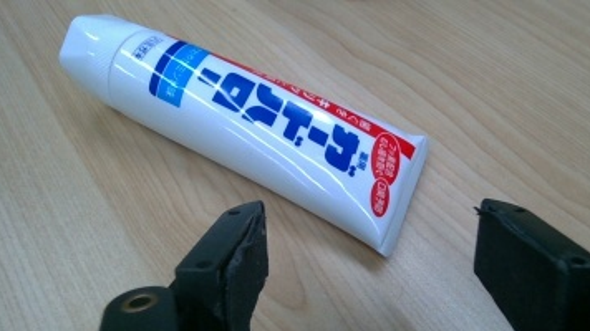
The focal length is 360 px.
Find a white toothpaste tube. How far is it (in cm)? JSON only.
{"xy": [333, 159], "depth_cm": 14.2}
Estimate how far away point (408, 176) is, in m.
0.151
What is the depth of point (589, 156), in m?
0.181
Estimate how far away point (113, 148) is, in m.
0.163
